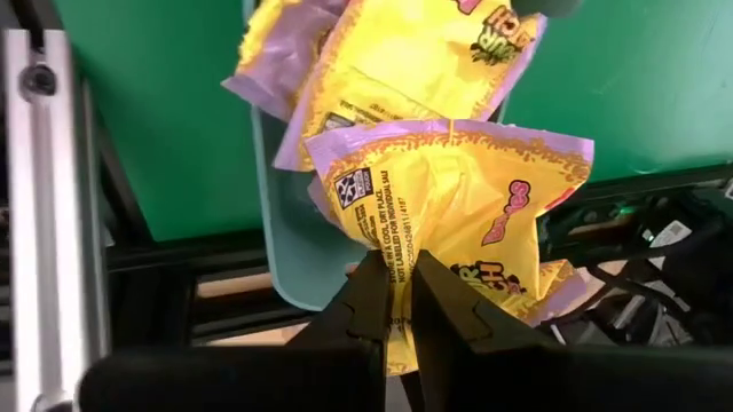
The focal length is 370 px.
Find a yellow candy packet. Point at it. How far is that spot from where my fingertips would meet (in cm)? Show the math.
Where the fingertips would meet: at (402, 266), depth ≈ 10.9 cm
Yellow candy packet: at (441, 187), depth ≈ 10.0 cm
Forward = object depth − fingertip depth = 10.0 − 10.9 = -0.9 cm
Right of the fingertips ≈ 1.0 cm
Down from the fingertips ≈ -2.3 cm
Total distance = √(forward² + right² + down²) = √((-0.9)² + 1.0² + (-2.3)²) = 2.7 cm
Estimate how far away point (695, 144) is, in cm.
27.0
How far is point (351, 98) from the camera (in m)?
0.103
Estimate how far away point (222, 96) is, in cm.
16.5
